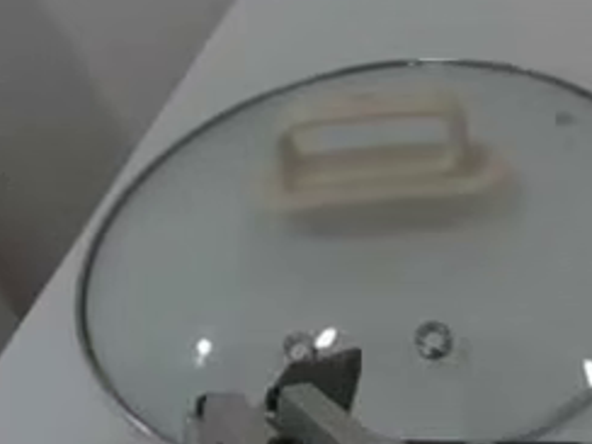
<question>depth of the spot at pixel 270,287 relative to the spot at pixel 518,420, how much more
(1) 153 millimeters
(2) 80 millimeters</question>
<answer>2</answer>
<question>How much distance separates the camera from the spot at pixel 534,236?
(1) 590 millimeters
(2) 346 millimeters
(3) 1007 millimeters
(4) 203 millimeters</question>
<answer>2</answer>
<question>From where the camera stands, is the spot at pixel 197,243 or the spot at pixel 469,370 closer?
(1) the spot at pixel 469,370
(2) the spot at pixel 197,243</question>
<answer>1</answer>
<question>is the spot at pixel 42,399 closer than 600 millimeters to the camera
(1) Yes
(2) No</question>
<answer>1</answer>
